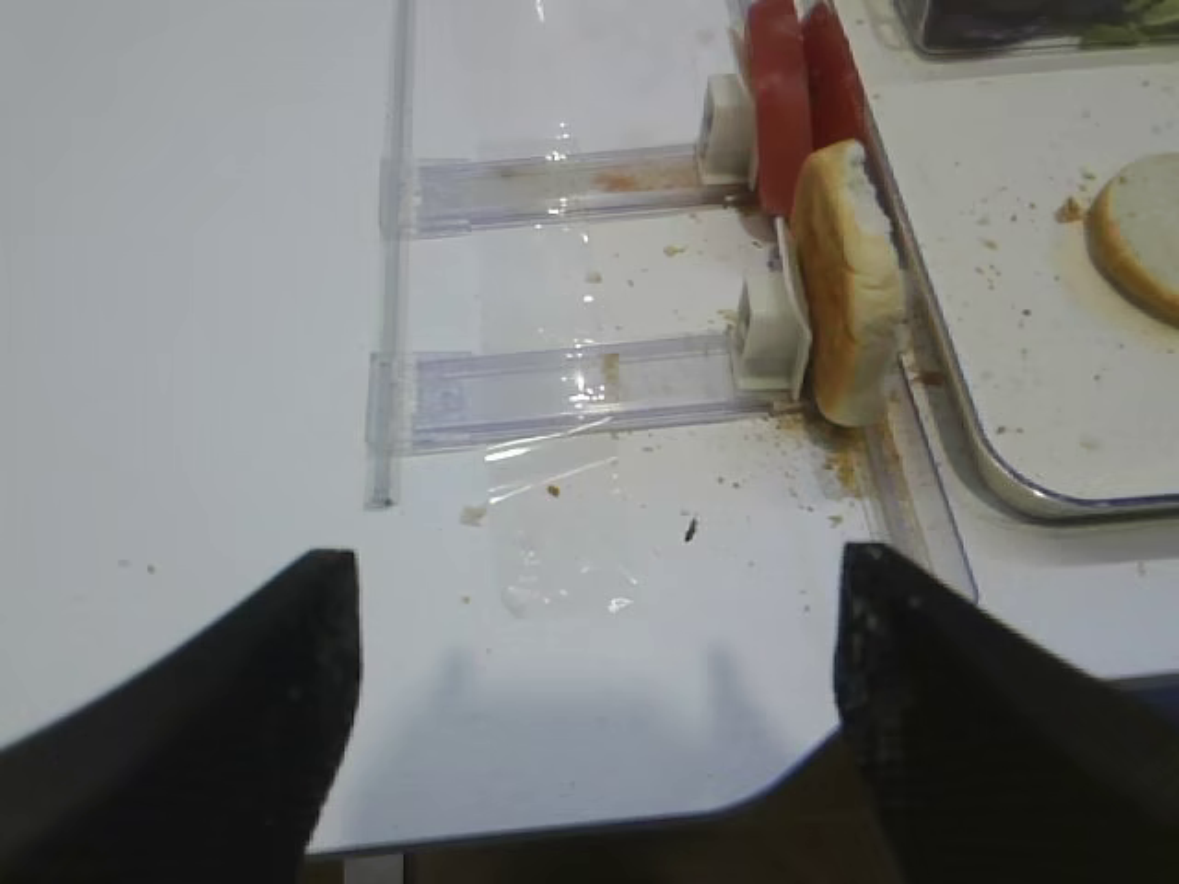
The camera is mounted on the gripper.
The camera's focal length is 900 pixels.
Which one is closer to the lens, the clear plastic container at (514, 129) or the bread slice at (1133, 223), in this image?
the bread slice
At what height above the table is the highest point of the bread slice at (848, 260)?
around 8.4 cm
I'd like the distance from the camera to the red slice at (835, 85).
around 32.2 cm
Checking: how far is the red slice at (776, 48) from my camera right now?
around 31.8 cm
